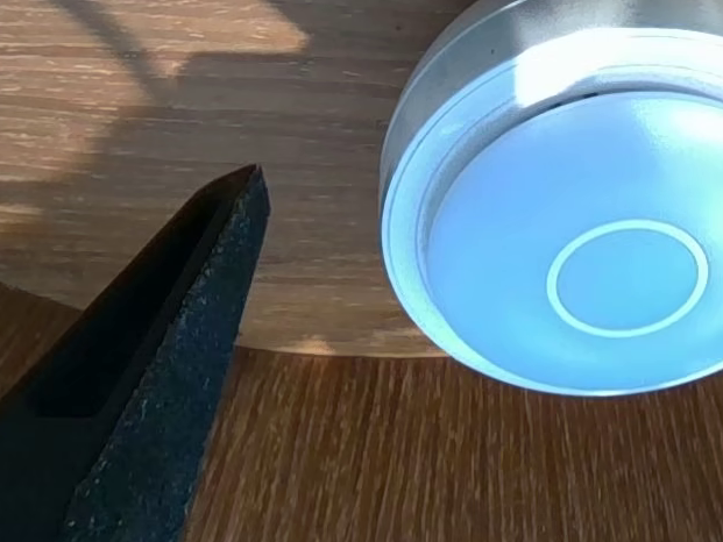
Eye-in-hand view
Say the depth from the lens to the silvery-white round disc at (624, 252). 0.110m
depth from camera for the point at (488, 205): 0.109m
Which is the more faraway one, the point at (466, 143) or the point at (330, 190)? the point at (330, 190)
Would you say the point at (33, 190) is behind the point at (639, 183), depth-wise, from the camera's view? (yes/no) yes
